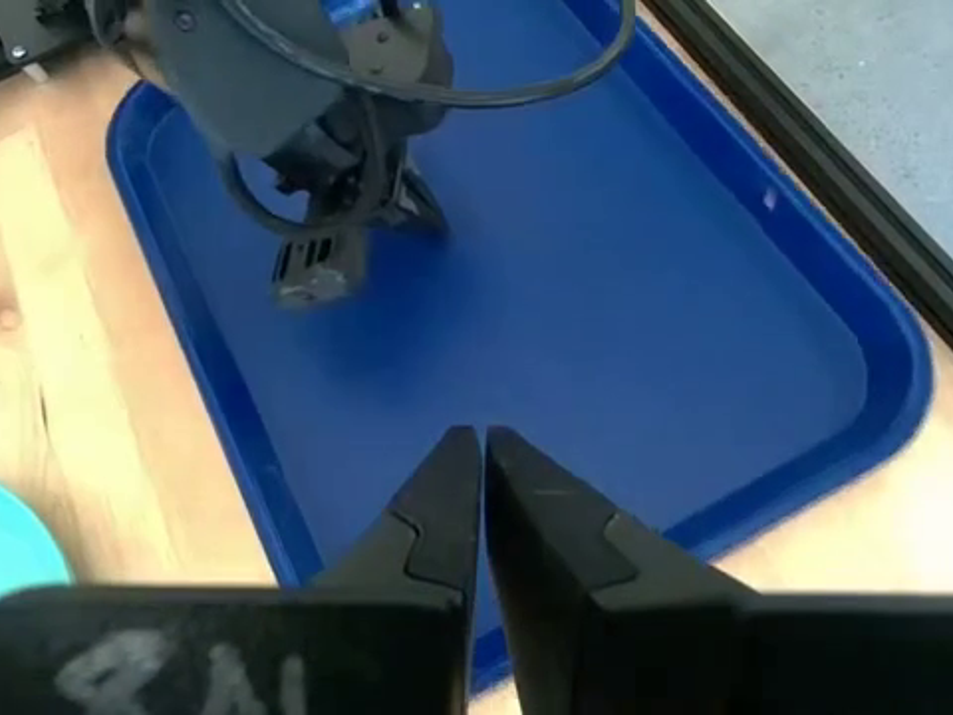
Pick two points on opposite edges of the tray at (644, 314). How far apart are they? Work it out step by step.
True span ≈ 38.0 cm
Opposite edges: (185, 352), (869, 265)
Span in the image = √((869 - 185)² + (352 - 265)²) = 690 px
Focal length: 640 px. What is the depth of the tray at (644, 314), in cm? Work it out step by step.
Distance = focal length · true span / span in the image = 640 · 38.0 / 690 = 35.2 cm
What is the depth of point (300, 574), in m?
0.324
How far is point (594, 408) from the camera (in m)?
0.346
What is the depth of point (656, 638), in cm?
5.0
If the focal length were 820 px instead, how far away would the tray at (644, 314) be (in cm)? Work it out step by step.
Distance = focal length · true span / span in the image = 820 · 38.0 / 690 = 45.2 cm
